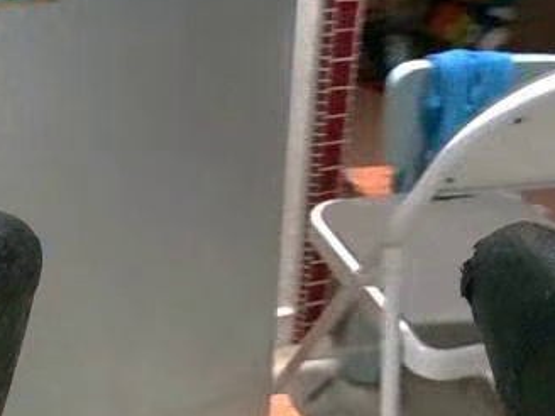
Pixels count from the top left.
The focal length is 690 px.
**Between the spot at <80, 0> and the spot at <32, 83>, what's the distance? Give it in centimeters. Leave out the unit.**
6.9

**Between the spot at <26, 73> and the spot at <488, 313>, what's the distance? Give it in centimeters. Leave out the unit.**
44.7

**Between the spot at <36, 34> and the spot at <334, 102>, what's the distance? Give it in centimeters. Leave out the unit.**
71.7

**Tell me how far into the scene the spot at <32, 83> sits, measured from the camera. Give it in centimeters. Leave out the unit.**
48.4

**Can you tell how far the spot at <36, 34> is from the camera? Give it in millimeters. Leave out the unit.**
471

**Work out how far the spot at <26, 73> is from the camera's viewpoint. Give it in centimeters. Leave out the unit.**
47.8

